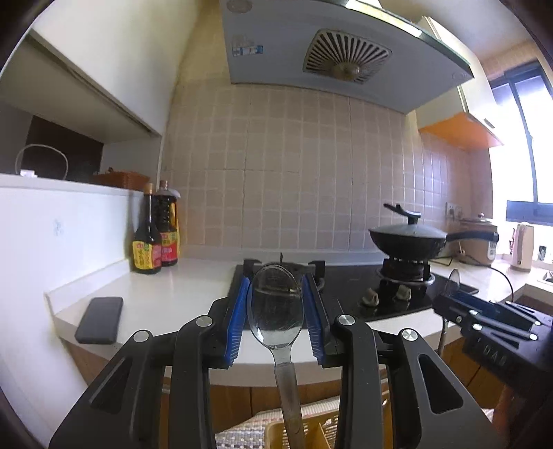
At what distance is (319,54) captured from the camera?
56.9 cm

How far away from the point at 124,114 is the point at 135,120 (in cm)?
6.1

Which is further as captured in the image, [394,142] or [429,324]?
[394,142]

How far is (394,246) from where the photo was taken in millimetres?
562

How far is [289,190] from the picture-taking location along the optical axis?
827mm

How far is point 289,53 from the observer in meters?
0.580

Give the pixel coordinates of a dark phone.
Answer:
[100, 319]

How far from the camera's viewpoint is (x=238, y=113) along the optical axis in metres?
0.777

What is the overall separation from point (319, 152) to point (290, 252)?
428mm

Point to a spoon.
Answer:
[275, 307]

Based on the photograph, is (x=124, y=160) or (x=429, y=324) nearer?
(x=429, y=324)

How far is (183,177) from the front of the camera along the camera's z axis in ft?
2.549

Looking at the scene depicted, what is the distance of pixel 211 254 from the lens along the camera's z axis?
807 millimetres

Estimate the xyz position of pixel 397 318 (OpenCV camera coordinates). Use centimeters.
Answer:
(24.5, 18.2, 35.1)

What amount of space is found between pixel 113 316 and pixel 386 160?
1.102m

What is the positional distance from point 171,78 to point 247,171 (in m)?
0.566

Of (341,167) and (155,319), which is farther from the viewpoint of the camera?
(341,167)

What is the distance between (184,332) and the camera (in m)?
0.070

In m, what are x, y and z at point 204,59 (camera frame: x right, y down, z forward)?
(-0.343, -0.812, 0.728)
